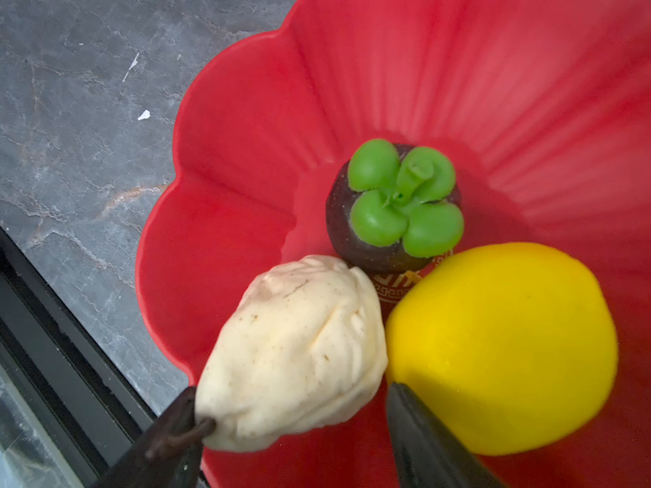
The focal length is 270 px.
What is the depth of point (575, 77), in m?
0.126
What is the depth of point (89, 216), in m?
0.204
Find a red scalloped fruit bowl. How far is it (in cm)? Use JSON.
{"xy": [463, 84], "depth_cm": 15.0}
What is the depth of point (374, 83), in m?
0.159
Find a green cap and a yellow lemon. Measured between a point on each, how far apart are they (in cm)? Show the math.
Green cap: pixel (395, 212), depth ≈ 10.3 cm
Yellow lemon: pixel (506, 346), depth ≈ 9.1 cm
Difference across the image ≈ 5.4 cm
Depth difference = 10.3 - 9.1 = 1.2 cm
Distance = √(difference across the image² + depth difference²) = √(5.4² + 1.2²) = 5.5 cm
